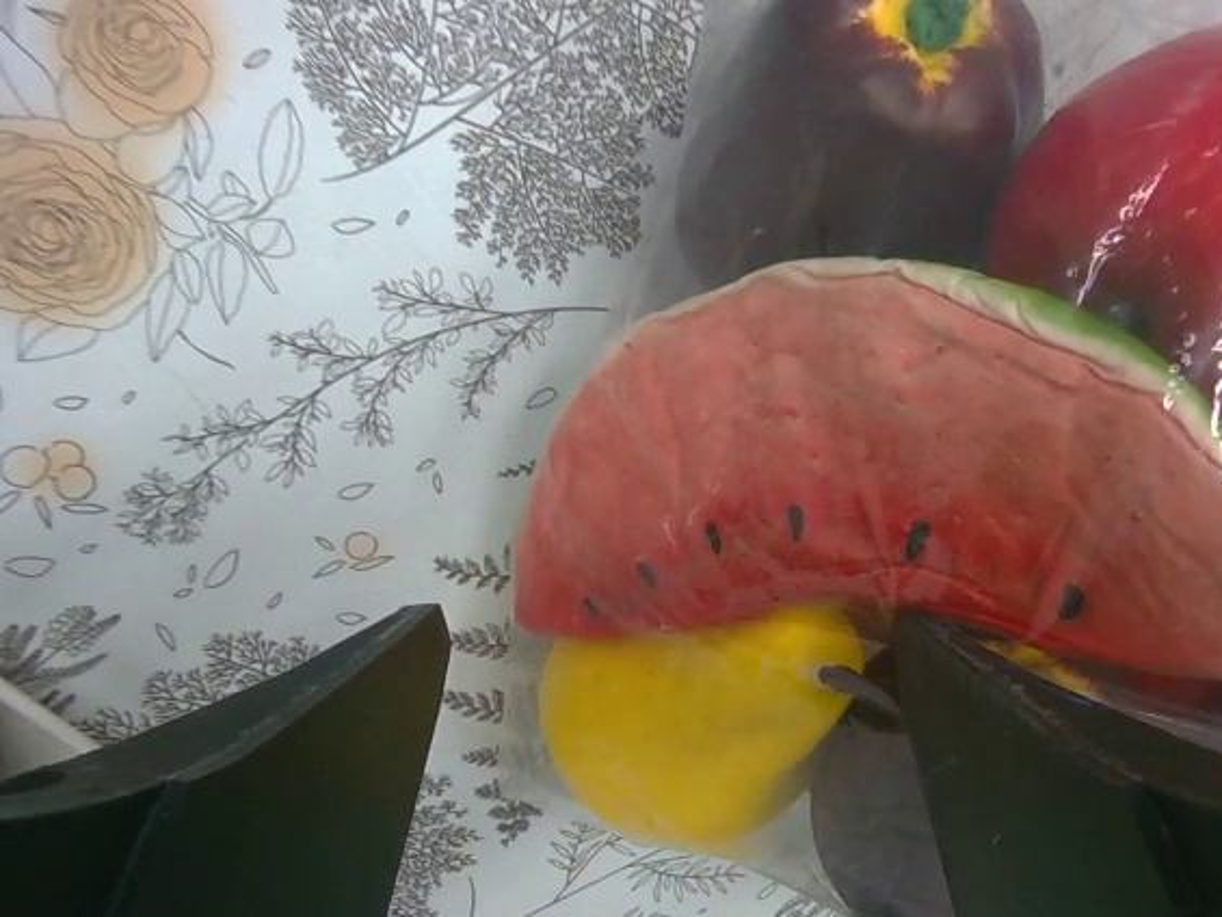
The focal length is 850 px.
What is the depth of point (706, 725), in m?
0.162
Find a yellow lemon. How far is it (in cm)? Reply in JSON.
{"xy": [684, 736], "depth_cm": 16.5}
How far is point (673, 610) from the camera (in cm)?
15.6
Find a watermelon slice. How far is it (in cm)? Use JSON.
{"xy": [892, 433], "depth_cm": 13.5}
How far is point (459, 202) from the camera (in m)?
0.200
